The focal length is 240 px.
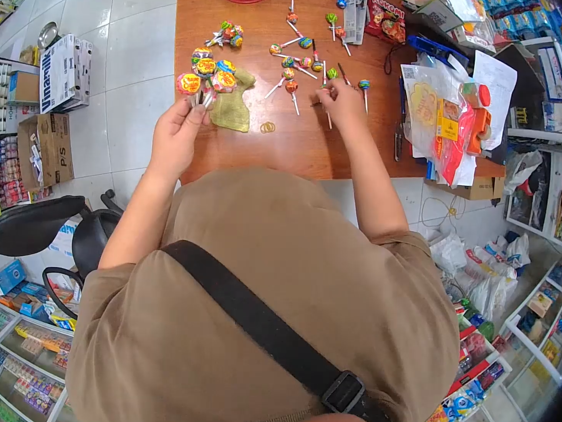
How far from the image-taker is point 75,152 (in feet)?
3.559

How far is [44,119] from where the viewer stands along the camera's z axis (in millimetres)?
741

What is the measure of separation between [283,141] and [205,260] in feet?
1.200

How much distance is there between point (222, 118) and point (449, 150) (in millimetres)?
531

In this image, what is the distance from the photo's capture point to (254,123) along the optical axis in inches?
18.68

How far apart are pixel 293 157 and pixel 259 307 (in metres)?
0.390

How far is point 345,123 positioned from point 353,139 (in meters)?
0.033

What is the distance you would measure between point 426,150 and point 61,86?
64.72 inches

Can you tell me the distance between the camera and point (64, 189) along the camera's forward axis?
1.050 meters

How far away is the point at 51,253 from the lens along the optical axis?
3.343 feet

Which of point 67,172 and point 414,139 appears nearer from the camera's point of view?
point 414,139

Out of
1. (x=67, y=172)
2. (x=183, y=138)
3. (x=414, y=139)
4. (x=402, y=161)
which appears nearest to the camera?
(x=183, y=138)

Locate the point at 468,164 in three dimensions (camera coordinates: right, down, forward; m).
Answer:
(0.523, -0.112, 0.485)

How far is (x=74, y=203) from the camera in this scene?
23.62 inches

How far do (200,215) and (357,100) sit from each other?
1.126 ft

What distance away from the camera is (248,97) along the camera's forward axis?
0.459m

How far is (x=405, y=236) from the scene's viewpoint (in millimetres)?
324

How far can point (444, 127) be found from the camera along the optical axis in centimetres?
41.8

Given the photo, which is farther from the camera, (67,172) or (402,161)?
(67,172)

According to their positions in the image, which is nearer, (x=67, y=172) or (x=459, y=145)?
(x=459, y=145)

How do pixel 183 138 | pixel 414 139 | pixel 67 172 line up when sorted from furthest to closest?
pixel 67 172 → pixel 414 139 → pixel 183 138

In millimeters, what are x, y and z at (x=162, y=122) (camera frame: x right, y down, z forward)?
(-140, -106, 244)

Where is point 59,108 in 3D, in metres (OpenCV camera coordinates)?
(-1.264, -0.583, 0.802)
